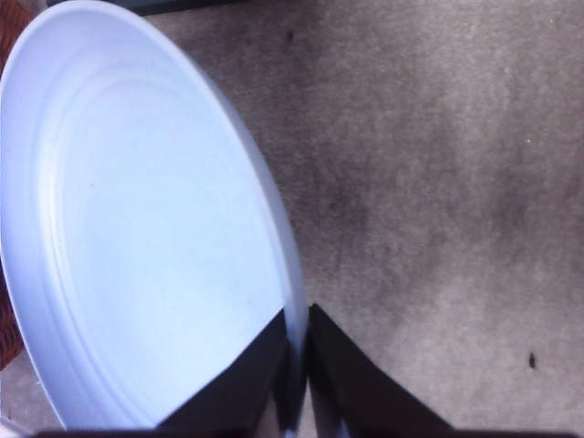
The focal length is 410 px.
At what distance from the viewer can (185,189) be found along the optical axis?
0.152 m

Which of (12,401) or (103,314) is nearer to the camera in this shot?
(103,314)

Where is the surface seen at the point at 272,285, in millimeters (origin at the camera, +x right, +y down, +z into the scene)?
(-9, 21, 130)

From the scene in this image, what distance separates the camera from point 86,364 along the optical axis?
8.49 inches

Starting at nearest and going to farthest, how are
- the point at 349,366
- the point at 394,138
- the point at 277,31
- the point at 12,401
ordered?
the point at 349,366
the point at 394,138
the point at 277,31
the point at 12,401

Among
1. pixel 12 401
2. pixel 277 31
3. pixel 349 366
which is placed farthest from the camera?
pixel 12 401

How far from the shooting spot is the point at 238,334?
0.148 metres

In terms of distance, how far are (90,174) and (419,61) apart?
6.04 inches

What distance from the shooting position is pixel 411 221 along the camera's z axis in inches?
6.54

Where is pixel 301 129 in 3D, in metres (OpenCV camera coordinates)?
(0.001, -0.041, 0.189)

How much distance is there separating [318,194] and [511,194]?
7.7 cm

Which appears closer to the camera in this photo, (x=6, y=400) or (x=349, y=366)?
(x=349, y=366)

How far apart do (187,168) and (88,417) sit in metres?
0.147

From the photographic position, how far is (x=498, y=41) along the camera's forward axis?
151 millimetres

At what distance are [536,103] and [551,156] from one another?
19mm

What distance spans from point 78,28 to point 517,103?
15.7 cm

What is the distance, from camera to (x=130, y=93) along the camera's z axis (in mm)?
154

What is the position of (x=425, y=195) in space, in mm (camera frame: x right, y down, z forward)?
(50, -9, 164)

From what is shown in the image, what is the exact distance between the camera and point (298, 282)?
10.0cm

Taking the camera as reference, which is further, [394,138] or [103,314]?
[103,314]

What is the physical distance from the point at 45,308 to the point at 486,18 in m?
0.248

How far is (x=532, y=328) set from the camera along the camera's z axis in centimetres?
14.7

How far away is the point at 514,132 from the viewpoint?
0.149 metres
